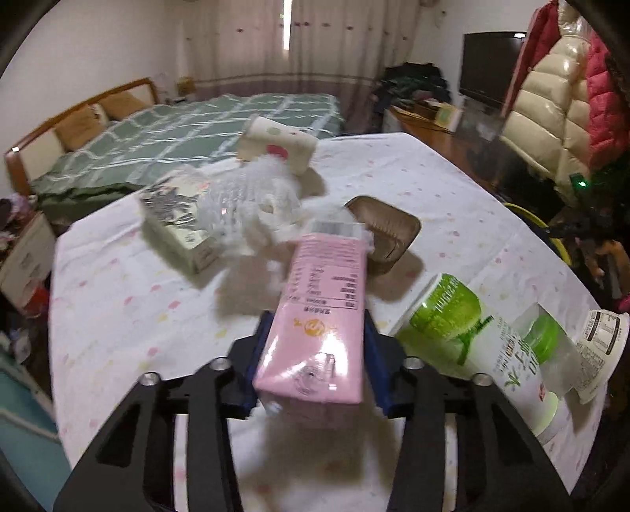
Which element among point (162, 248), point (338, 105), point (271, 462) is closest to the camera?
point (271, 462)

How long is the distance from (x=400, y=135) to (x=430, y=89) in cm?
198.0

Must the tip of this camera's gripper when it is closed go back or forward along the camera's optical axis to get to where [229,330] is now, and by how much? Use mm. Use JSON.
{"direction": "forward", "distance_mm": 24}

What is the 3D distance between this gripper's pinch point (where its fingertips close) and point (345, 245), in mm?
47

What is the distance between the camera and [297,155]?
0.255 m

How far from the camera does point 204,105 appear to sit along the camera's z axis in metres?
1.589

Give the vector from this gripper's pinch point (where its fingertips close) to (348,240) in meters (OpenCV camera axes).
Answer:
(0.020, -0.046, 0.009)

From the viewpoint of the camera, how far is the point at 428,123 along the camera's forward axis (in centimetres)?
142.5

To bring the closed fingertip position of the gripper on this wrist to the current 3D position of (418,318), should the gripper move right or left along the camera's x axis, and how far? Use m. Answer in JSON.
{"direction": "right", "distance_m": 0.053}

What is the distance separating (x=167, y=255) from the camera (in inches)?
7.77

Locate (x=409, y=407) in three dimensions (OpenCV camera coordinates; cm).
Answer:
(3.0, 4.6, 6.1)

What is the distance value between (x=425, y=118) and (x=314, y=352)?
203.6 cm

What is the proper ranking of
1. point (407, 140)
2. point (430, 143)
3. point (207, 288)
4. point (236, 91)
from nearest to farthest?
point (207, 288), point (407, 140), point (430, 143), point (236, 91)

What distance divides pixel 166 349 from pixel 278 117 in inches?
51.81

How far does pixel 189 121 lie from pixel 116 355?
1634mm

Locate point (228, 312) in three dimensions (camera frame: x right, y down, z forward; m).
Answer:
(-0.061, 0.038, 0.165)

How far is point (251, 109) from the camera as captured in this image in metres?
1.373

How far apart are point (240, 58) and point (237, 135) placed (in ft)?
7.351

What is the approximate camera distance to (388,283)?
0.623 ft

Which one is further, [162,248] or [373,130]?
[373,130]

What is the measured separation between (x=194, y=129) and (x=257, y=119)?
1202 mm

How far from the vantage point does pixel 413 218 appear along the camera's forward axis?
0.690ft

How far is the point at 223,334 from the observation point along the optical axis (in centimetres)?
15.2

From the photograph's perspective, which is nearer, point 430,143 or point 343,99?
point 430,143

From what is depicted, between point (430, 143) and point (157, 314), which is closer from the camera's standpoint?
point (157, 314)

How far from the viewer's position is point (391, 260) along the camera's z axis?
18.3cm

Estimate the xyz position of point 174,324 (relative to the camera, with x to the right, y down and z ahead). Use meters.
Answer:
(-0.102, 0.048, 0.153)
